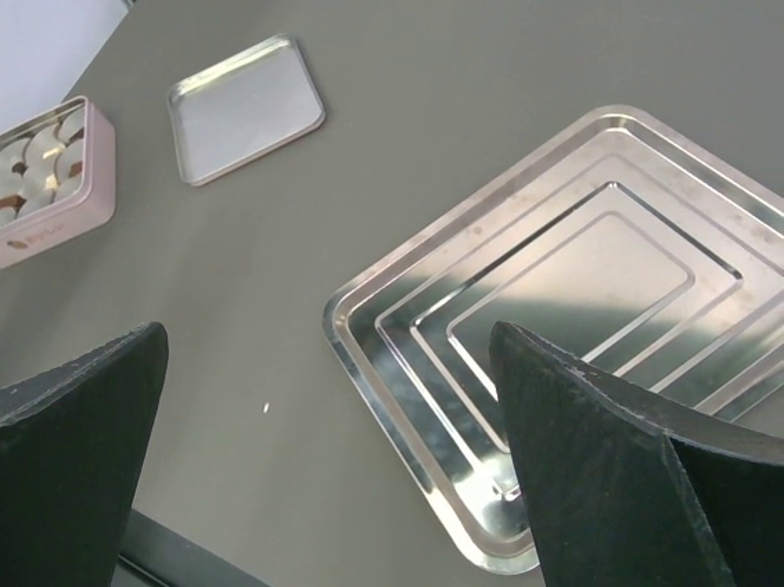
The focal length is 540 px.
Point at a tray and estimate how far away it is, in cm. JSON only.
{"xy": [622, 244], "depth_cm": 43.9}
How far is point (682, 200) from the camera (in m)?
0.44
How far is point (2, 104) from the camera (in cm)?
81.0
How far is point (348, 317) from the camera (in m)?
0.48
